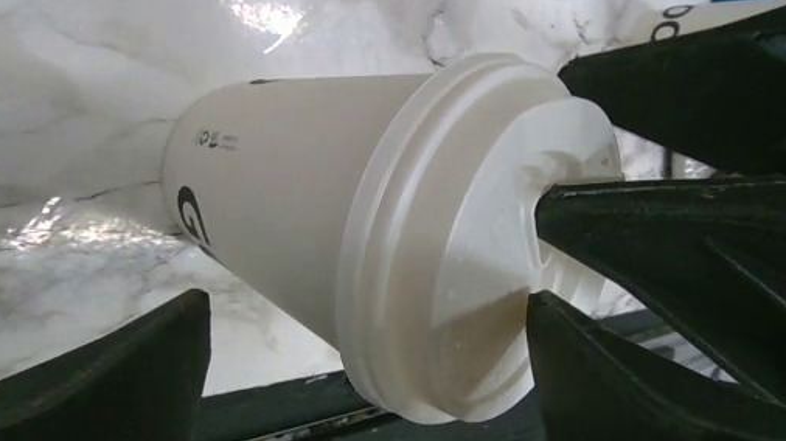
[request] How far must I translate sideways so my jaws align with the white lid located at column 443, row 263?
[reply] Right: 1.6 cm
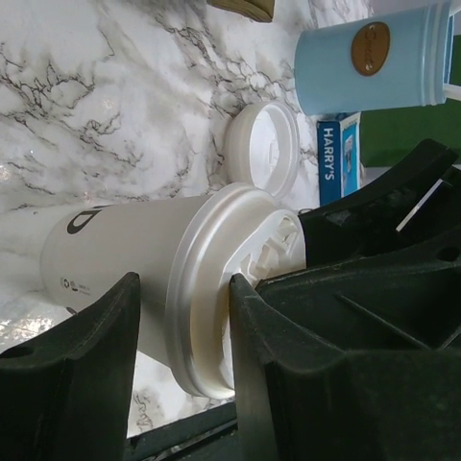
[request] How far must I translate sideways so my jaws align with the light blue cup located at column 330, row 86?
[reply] Right: 16.1 cm
